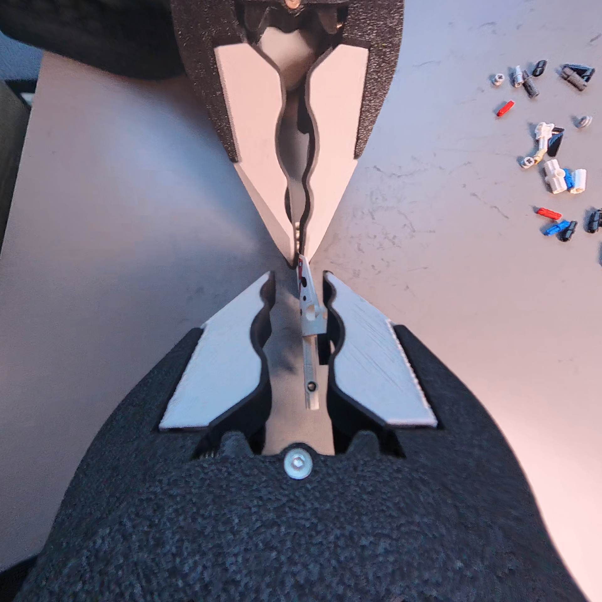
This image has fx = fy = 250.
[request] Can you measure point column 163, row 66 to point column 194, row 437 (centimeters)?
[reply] ~26.5 cm.
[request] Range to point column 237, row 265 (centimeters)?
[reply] ~17.7 cm.
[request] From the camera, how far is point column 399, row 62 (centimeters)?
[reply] ~21.0 cm.
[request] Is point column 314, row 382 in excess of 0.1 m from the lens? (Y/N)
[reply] Y.
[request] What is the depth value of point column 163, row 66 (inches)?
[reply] ~7.7 in.
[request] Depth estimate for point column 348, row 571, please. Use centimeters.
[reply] ~3.9 cm.
